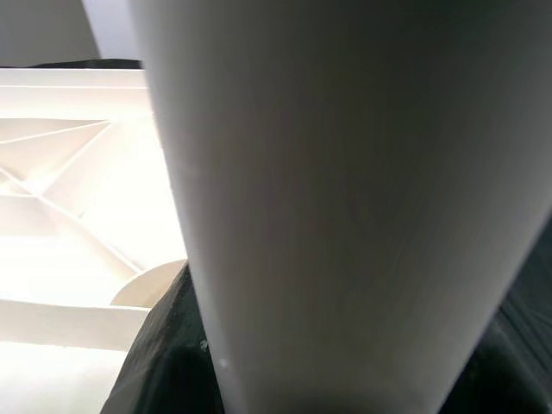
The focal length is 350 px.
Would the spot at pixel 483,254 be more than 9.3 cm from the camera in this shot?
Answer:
Nope
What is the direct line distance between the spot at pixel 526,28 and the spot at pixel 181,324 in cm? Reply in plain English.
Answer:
~6.6 cm
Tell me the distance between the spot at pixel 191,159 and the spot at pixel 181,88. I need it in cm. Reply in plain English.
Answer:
I'd say 1.1 cm.
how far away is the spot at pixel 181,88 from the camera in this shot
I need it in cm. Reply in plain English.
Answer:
The spot at pixel 181,88 sits about 4.9 cm away.
